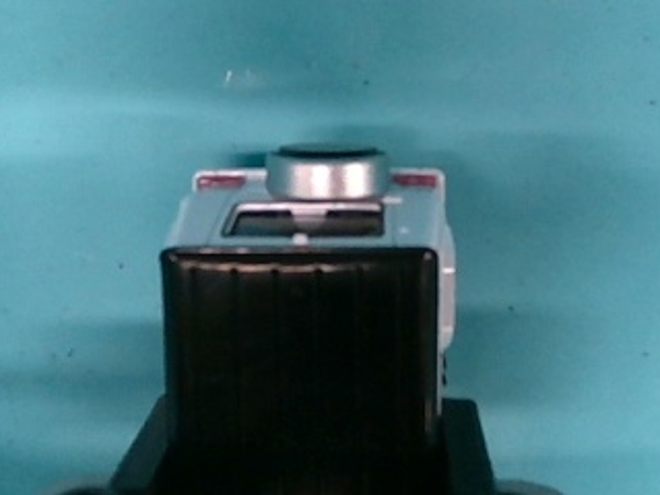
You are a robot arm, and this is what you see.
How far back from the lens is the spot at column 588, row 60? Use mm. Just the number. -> 175
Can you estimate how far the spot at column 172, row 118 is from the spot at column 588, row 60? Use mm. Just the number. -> 94
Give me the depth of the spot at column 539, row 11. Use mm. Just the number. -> 169
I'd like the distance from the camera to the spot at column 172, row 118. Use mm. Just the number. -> 175
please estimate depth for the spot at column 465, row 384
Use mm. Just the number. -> 210
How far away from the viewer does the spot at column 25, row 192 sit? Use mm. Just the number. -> 181
